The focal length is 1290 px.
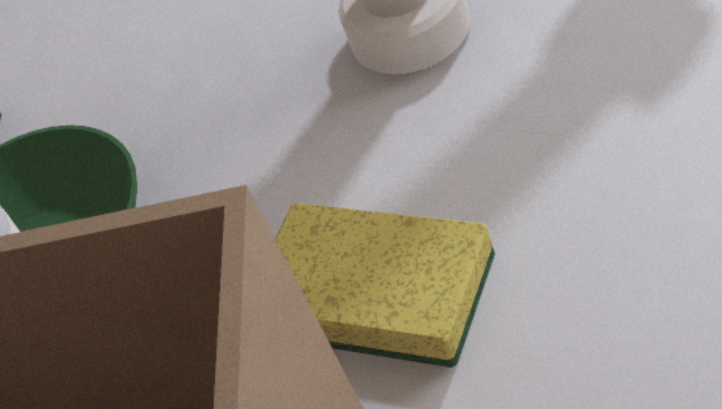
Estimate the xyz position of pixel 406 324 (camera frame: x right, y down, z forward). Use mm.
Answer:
(22, 57, 616)

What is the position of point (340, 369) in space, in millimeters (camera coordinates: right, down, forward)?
(-8, 65, 506)

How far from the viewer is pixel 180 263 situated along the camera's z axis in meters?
0.44

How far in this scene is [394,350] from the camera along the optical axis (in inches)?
24.68

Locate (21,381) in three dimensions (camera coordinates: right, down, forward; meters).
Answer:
(-0.131, 0.068, 0.497)

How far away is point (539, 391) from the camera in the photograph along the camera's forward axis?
1.974 feet

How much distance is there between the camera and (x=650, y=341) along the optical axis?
1.977 ft

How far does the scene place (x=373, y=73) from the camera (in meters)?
0.77

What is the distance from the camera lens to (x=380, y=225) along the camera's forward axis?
66.0 cm

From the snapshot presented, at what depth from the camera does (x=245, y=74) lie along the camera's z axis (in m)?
0.80

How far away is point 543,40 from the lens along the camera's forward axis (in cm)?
74.8

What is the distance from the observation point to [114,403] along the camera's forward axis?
0.51 metres
